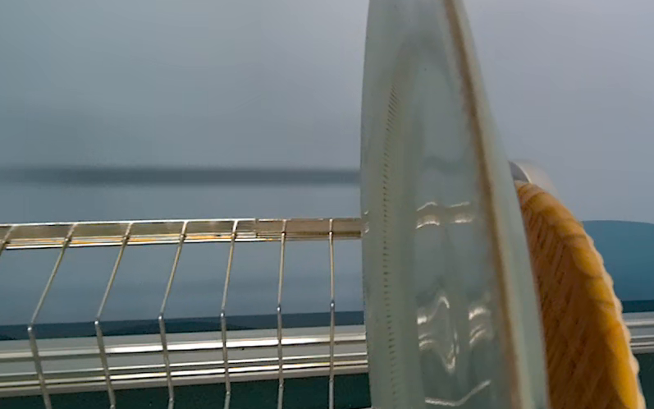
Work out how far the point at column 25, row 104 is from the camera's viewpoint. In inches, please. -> around 17.5 inches
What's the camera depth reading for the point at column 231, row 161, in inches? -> around 18.5 inches
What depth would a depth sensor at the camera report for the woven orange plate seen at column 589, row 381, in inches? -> around 5.5 inches
